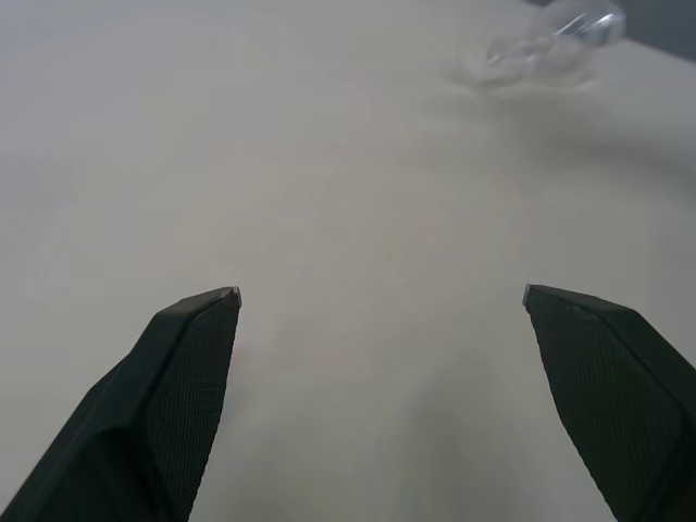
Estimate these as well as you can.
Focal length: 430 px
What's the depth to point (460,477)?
Approx. 3.9 inches
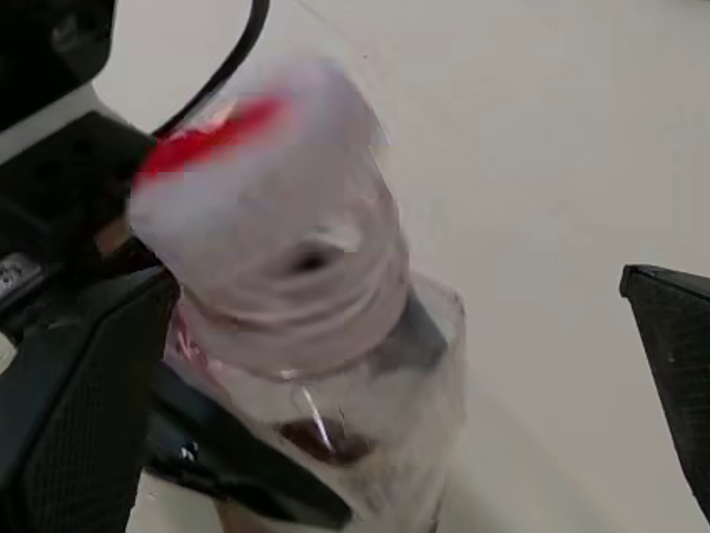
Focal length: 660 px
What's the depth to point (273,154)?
Approx. 3.5 inches
